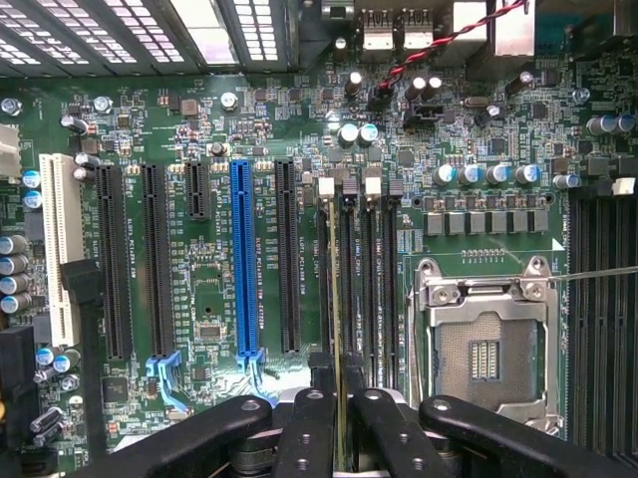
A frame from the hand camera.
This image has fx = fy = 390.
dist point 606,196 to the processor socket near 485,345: 0.089 m
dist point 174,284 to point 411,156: 0.130 m
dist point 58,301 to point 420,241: 0.169 m
